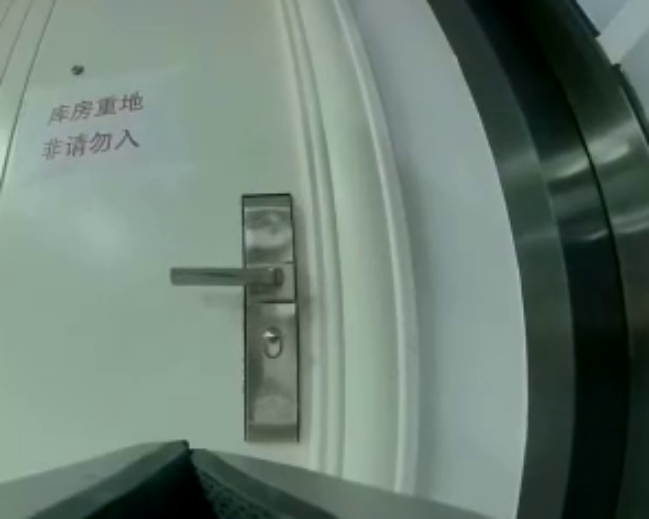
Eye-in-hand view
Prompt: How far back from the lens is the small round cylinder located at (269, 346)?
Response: about 41.3 centimetres

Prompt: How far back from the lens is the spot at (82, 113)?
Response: about 45.3 centimetres

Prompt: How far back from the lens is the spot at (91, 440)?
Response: about 32.8 centimetres

